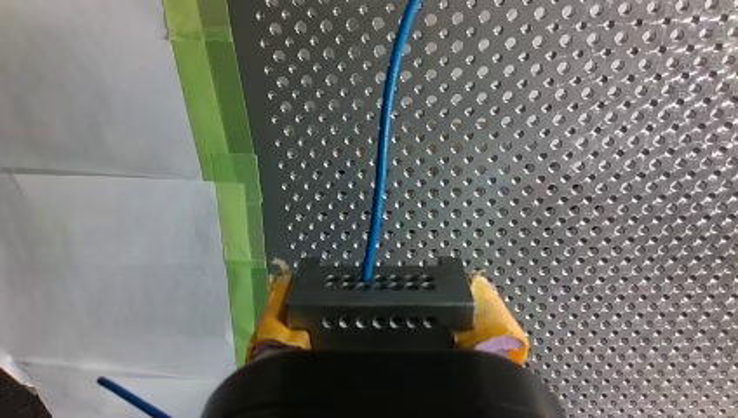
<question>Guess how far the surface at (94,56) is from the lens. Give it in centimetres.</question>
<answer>43.2 cm from the camera.</answer>
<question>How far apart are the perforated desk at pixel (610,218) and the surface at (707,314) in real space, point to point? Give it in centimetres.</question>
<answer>It's about 14.2 cm.</answer>
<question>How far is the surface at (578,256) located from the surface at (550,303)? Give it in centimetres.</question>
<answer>It's about 5.4 cm.</answer>
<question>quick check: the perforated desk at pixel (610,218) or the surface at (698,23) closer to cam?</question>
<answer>Looks like the surface at (698,23).</answer>
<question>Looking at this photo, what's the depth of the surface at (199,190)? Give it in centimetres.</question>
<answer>Depth: 47.5 cm.</answer>
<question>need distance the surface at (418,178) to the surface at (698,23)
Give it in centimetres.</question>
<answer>Straight line: 23.6 cm.</answer>
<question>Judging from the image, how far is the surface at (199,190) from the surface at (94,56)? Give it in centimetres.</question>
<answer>About 13.6 cm, straight-line.</answer>
